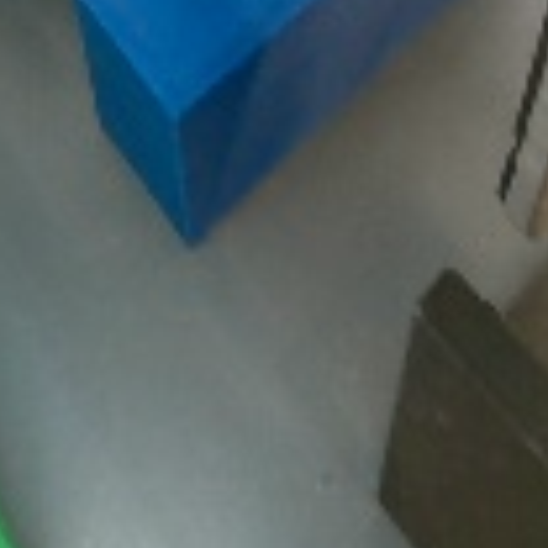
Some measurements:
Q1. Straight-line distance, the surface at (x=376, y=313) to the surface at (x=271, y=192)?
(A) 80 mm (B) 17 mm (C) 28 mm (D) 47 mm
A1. C

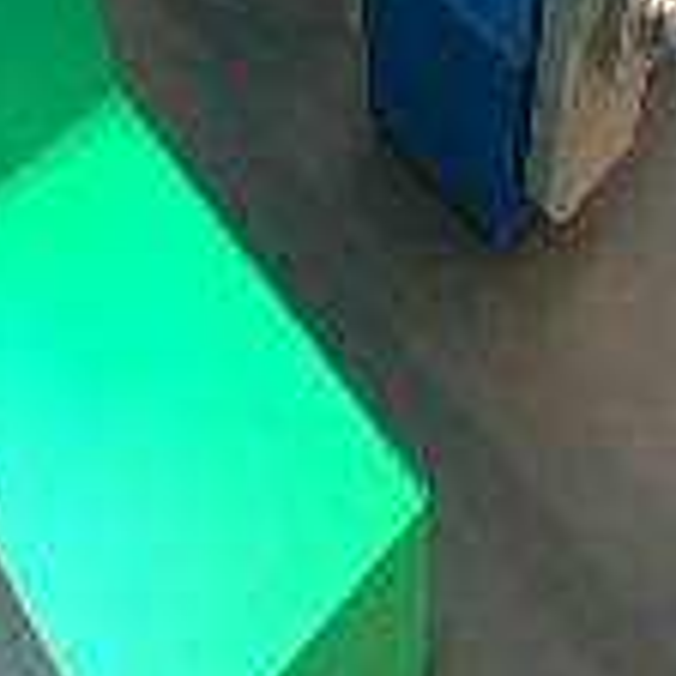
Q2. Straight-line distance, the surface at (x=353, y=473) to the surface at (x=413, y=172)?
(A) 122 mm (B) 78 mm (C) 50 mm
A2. B

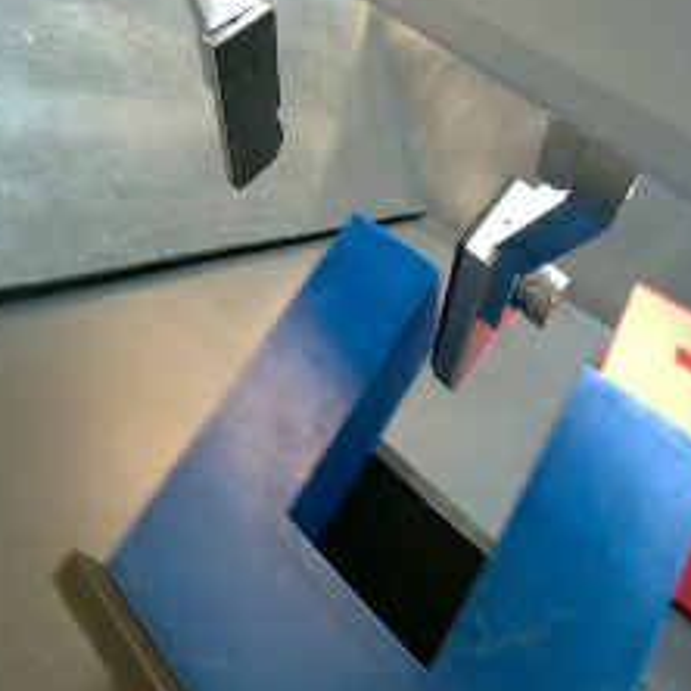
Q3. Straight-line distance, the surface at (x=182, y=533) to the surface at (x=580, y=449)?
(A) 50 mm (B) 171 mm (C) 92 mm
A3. C

